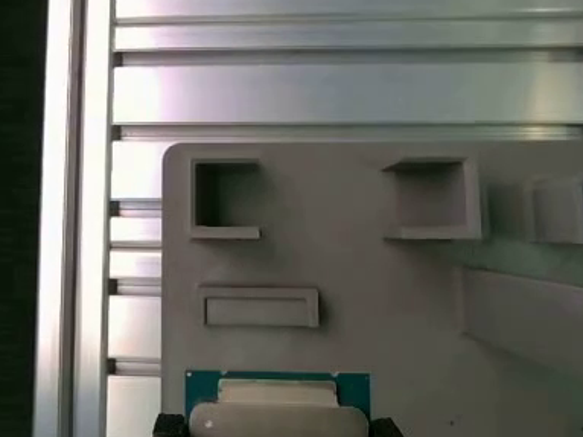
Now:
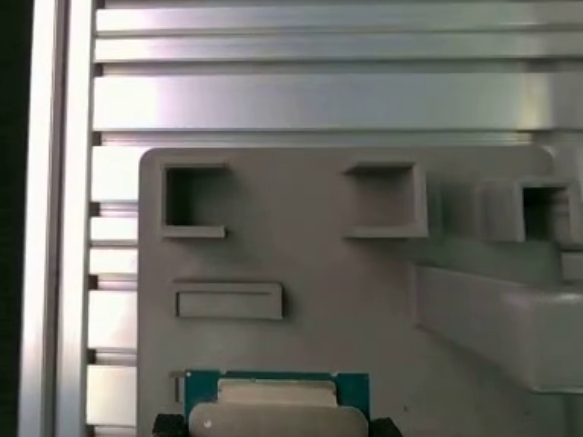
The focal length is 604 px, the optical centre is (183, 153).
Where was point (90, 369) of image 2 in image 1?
[110, 379]
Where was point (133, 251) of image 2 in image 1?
[156, 254]
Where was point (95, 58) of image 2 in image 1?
[114, 47]
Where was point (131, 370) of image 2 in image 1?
[155, 381]
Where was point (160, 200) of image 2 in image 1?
[189, 198]
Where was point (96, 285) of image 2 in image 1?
[116, 290]
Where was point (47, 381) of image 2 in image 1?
[64, 392]
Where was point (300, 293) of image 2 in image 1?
[338, 299]
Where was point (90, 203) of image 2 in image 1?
[110, 202]
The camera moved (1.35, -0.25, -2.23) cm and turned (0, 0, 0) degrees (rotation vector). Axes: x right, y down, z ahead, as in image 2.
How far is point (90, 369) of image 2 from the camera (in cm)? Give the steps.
Same point in image 1: (110, 379)
Lens distortion: small
Without the rotation = (110, 379) rotated by (0, 0, 0) degrees = (110, 379)
Parallax in x = 110 − 90 = 20 px
Pixels from centre = 110 − 183 = -73 px
Depth = (focal length × move right − pixels from centre × move ahead) / parallax = (604 × 1.35 − (-73) × (-2.23)) / 20 = (815.4 − 162.79) / 20 = 652.61 / 20 = 32.6 cm
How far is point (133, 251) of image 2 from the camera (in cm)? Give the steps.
Same point in image 1: (156, 254)
Lens distortion: small
Without the rotation = (156, 254) rotated by (0, 0, 0) degrees = (156, 254)
Parallax in x = 156 − 133 = 23 px
Pixels from centre = 156 − 183 = -27 px
Depth = (focal length × move right − pixels from centre × move ahead) / parallax = (604 × 1.35 − (-27) × (-2.23)) / 23 = (815.4 − 60.21) / 23 = 755.19 / 23 = 32.8 cm
